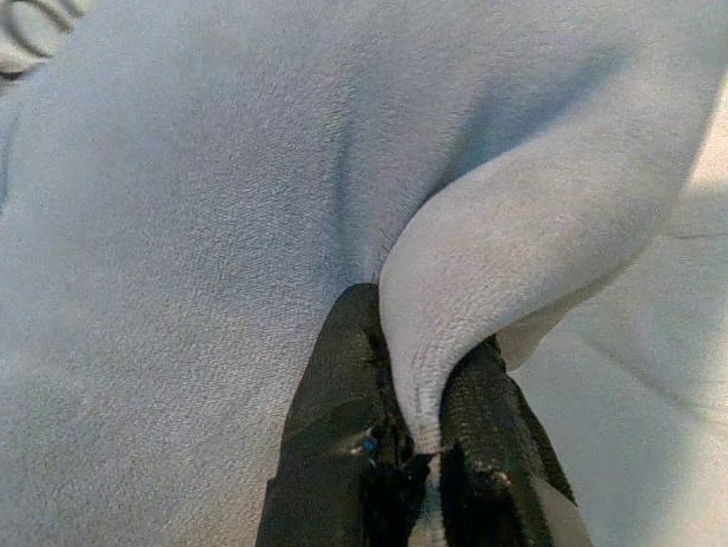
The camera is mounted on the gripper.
When the surface at (425, 507) and the surface at (681, 538) are compared by distance to the camera, the closer is the surface at (425, 507).
When the surface at (167, 70) and the surface at (474, 412) are compared by distance to the camera, the closer is the surface at (474, 412).
The distance from the camera to the surface at (252, 492) is 8.3 centimetres.
